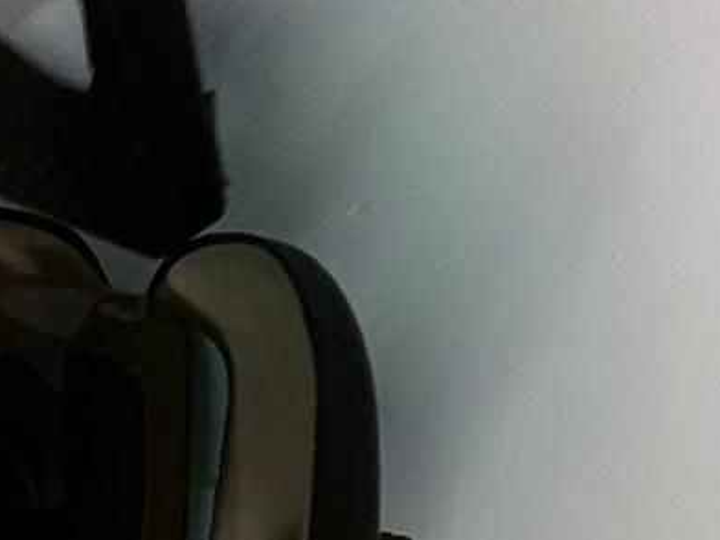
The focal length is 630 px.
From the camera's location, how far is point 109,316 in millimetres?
94

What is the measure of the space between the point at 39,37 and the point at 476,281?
114 mm

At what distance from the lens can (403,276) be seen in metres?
0.142

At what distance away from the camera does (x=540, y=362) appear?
15.3 centimetres

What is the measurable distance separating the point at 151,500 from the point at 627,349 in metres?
0.130

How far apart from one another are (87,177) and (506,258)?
102mm

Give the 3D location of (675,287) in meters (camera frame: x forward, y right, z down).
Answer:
(0.172, 0.094, 0.005)

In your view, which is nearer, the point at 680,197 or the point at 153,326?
the point at 153,326

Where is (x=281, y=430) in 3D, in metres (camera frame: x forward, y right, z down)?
(0.076, -0.009, 0.020)

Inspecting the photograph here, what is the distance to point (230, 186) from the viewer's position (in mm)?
130

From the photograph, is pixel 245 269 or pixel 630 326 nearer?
pixel 245 269

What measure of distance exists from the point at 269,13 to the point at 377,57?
0.091ft

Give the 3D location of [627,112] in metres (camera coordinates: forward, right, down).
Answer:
(0.171, 0.079, -0.046)

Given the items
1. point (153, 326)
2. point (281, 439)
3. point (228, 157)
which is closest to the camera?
point (281, 439)

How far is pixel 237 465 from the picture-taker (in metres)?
0.084

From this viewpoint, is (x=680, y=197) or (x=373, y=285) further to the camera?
(x=680, y=197)

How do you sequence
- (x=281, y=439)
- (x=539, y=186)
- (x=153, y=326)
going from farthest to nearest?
(x=539, y=186), (x=153, y=326), (x=281, y=439)

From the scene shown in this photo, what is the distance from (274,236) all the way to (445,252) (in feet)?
0.133

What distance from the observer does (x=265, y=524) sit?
7.5cm

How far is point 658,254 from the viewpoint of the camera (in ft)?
0.560

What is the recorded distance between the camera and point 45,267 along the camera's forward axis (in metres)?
0.093

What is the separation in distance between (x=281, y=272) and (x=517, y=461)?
9.4cm

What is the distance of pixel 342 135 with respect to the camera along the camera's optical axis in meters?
0.140
